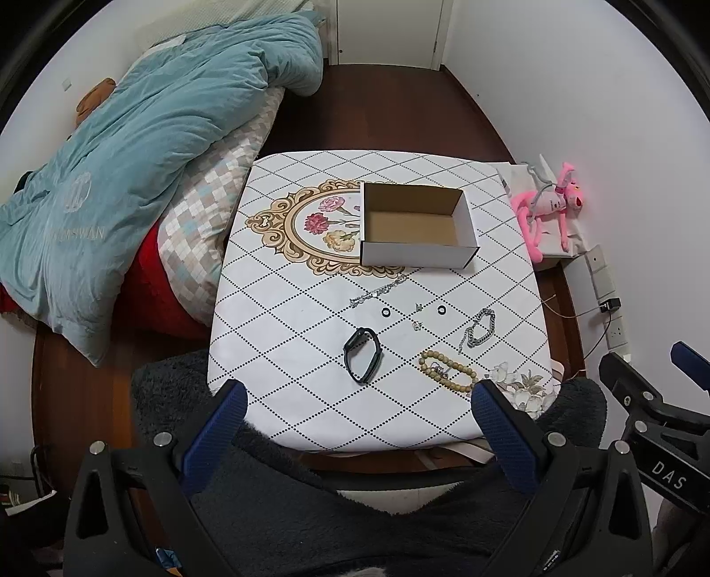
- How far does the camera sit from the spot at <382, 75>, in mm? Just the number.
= 1534
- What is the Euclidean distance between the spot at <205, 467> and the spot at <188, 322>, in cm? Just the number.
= 57.2
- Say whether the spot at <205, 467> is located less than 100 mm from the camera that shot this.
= Yes
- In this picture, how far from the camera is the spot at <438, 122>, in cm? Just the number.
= 129.5
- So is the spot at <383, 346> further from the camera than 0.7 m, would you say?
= No
